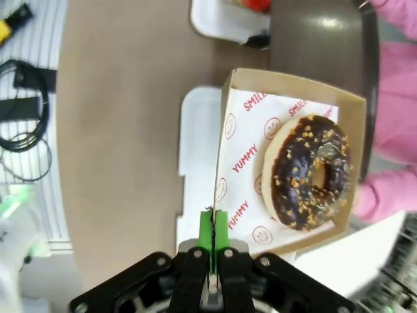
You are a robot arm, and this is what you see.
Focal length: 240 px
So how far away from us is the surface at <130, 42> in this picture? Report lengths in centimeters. 39.7
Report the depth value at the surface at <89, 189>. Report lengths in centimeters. 44.7
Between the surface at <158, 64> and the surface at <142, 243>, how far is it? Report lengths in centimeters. 40.3
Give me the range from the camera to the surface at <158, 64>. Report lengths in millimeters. 430
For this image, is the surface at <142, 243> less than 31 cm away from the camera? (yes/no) No.
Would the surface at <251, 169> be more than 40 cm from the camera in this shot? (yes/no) No.
